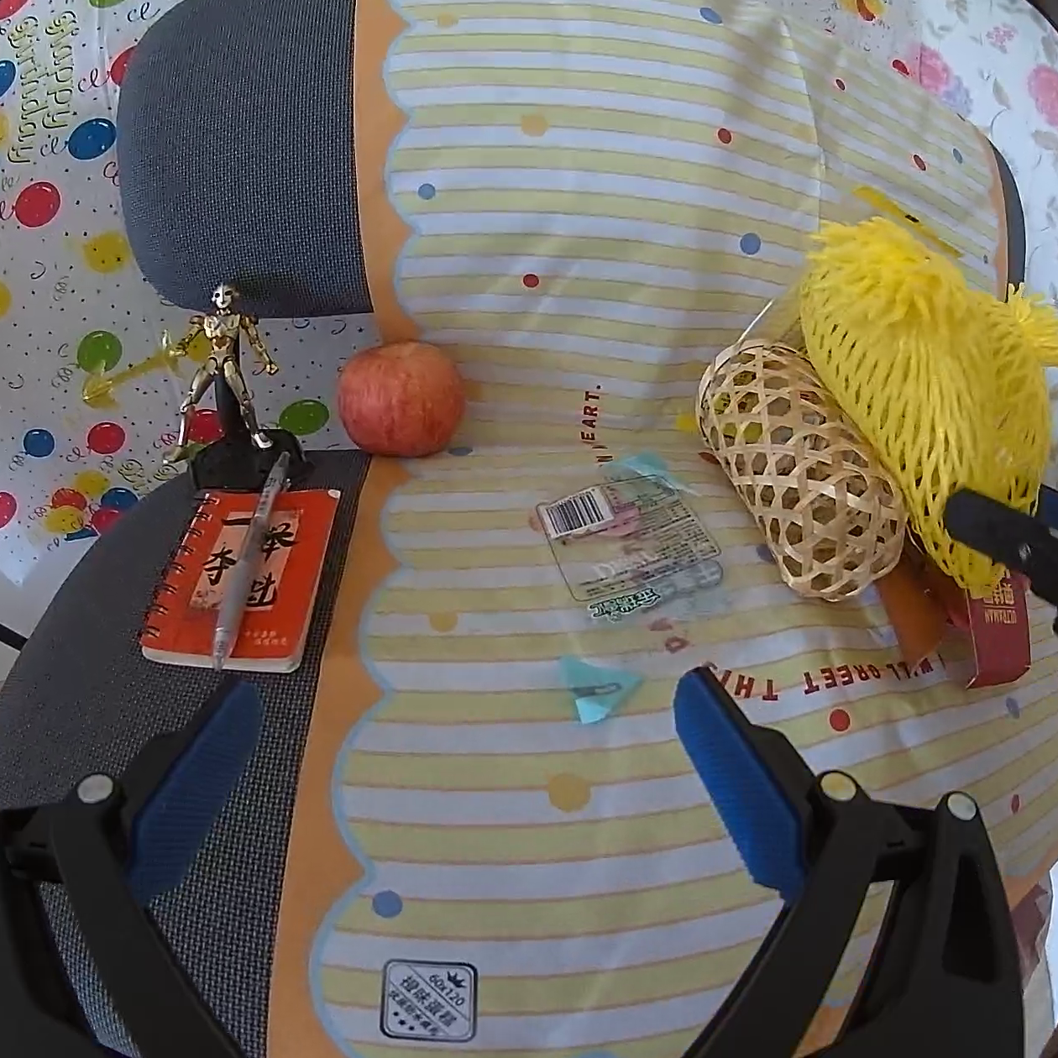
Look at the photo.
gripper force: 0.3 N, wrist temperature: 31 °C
Which has the larger depth value, the apple at (400, 400) or the small teal scrap at (598, 693)?
The apple
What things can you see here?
I can see a gold figurine on a black stand, an apple, a red spiral notebook, a pen, clear plastic packaging, teal scraps, a woven tube, yellow netting and a red box.
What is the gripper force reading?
0.3 N
Tell me how far it is between the red notebook at (289, 588) and the gold figurine at (225, 366).
Approx. 5.6 inches
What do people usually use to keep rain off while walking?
An umbrella
Give me the direct distance from the bamboo basket at (796, 475) to the apple at (400, 400).
Approx. 8.1 inches
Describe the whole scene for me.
A dark grey padded seat is partly covered by a striped, dotted sheet, and various small things are laid out on it. Some are on the left and others on the right, with clear plastic and teal scraps in the middle. The gripper's blue-padded jaws reach in from the bottom, and a balloon-patterned sheet shows behind the seat.
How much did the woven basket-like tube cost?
The photo doesn't show what it cost, so I can't tell.
